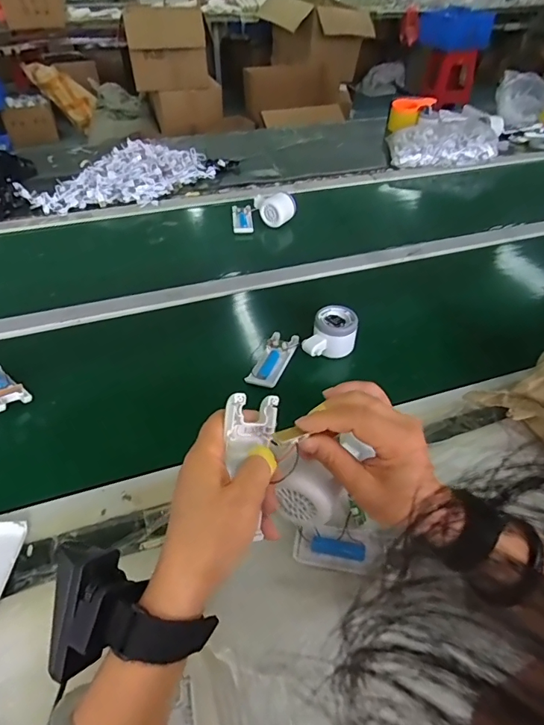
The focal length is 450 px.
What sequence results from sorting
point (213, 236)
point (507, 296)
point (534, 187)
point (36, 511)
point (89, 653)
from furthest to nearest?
point (534, 187) → point (507, 296) → point (213, 236) → point (36, 511) → point (89, 653)

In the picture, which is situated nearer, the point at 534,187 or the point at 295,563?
the point at 295,563

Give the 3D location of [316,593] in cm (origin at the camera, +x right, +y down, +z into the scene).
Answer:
(4.0, 21.1, 40.8)

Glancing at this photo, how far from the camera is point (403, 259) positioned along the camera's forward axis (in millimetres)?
802

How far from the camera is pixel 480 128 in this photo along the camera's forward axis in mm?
1107

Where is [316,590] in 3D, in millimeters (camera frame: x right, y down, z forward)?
(41, 209, 409)

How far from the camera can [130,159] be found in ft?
3.260

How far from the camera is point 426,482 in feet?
0.983

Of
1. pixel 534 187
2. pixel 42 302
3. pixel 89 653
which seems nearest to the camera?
pixel 89 653

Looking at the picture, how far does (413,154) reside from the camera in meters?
1.092

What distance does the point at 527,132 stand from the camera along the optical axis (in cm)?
124.8

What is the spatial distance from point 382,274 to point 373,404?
21.77 inches

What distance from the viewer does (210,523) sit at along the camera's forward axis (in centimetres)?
26.8

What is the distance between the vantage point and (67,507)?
45.5cm

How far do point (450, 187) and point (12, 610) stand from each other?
1186mm

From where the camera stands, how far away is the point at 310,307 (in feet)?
2.875

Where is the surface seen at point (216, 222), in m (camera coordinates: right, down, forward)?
(-0.112, -0.286, 0.907)

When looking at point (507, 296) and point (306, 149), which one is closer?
point (507, 296)

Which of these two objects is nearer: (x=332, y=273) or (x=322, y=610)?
(x=322, y=610)

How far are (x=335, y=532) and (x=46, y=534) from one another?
279 millimetres

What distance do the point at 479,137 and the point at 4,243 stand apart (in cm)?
107.8

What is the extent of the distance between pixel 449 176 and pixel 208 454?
105.6cm

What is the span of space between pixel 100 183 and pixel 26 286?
321 mm
